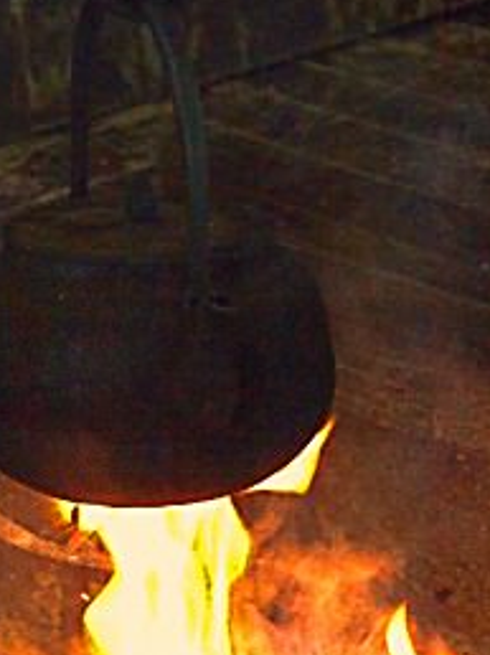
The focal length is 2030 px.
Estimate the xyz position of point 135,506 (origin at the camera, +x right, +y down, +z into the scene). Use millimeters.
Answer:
(-77, 126, 1421)

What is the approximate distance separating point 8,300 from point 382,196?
55.0 inches

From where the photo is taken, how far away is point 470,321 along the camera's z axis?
7.77 ft

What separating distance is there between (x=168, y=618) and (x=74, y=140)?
0.65 metres

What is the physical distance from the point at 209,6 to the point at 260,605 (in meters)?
1.51

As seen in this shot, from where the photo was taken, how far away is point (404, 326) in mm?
2373

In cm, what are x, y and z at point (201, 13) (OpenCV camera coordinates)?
(-7, -52, 342)

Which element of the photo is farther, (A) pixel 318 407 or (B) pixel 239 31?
(B) pixel 239 31

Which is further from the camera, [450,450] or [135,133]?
[135,133]

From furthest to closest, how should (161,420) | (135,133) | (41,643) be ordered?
1. (135,133)
2. (41,643)
3. (161,420)

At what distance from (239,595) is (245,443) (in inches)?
31.0

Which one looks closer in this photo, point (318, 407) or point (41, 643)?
point (318, 407)

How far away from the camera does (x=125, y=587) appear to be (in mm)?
2013

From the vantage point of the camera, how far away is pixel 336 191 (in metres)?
2.79

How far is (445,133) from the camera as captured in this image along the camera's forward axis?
3098 millimetres

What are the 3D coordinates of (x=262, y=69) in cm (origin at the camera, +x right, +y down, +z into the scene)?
(3, -43, 348)

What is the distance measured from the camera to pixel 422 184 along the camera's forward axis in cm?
284

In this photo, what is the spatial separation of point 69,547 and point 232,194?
2.34 ft

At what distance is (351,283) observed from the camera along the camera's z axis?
2468 millimetres

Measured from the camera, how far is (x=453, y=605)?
2.14m

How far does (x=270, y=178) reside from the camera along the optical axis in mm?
2840

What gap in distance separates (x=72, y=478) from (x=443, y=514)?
86 cm

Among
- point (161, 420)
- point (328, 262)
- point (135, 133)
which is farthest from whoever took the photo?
point (135, 133)
